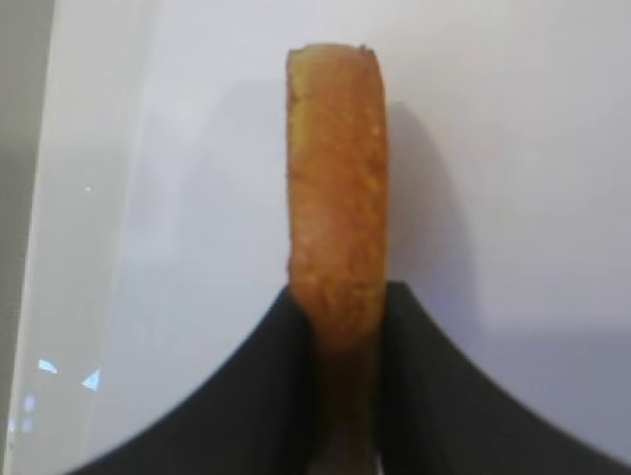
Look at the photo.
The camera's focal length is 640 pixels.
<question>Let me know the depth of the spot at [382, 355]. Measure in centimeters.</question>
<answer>10.4 centimeters.</answer>
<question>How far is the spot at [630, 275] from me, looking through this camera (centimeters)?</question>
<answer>17.3 centimeters.</answer>
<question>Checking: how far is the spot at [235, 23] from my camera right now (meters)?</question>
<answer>0.180 meters.</answer>
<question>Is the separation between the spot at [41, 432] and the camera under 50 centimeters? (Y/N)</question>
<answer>Y.</answer>
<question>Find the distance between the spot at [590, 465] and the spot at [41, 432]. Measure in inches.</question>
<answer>8.9 inches.</answer>
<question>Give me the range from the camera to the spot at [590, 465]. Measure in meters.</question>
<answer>0.062 meters.</answer>
